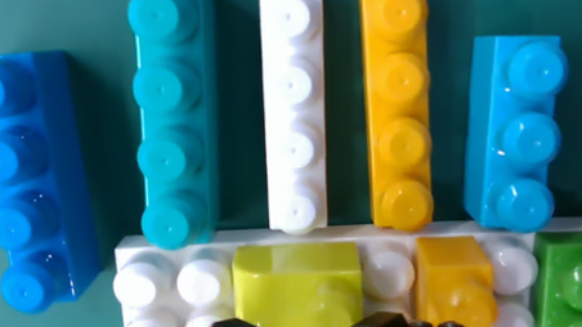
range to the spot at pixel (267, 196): 33.2 cm.
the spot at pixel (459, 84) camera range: 31.7 cm.
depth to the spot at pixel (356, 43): 31.4 cm.
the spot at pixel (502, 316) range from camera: 30.1 cm.
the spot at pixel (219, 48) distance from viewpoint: 31.7 cm.
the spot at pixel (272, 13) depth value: 27.7 cm.
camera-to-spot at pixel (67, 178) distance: 30.8 cm.
